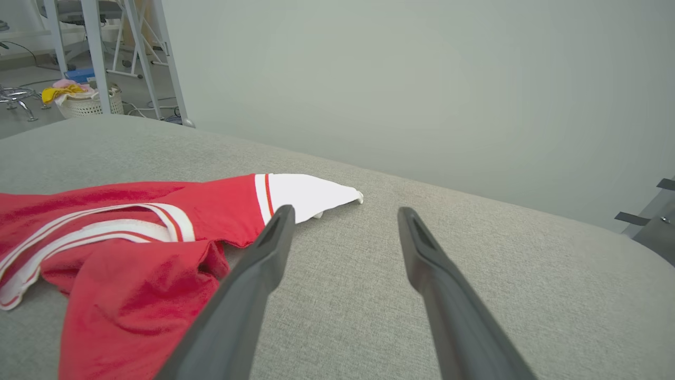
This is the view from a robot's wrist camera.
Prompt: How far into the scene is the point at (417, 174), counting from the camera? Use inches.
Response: about 24.6 inches

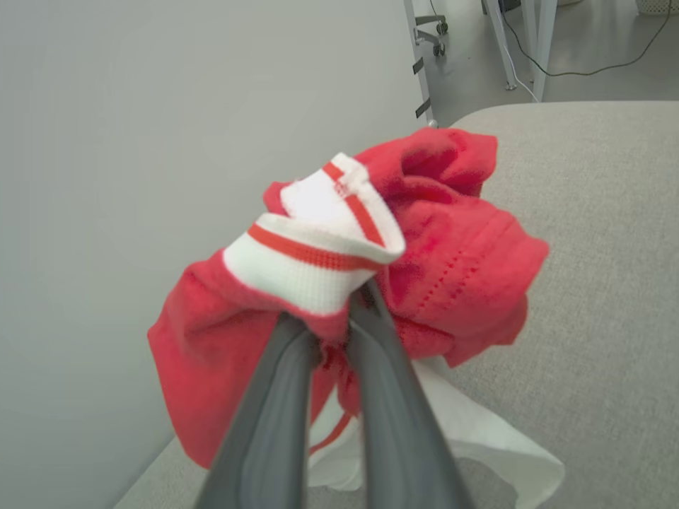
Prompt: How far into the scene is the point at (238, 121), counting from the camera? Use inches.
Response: about 18.7 inches

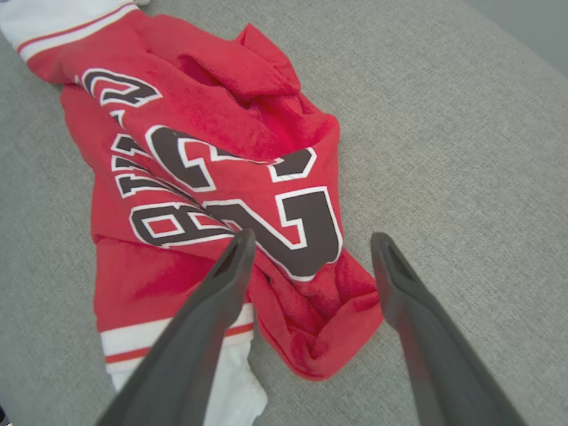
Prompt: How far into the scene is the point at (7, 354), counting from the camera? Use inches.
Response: about 7.8 inches

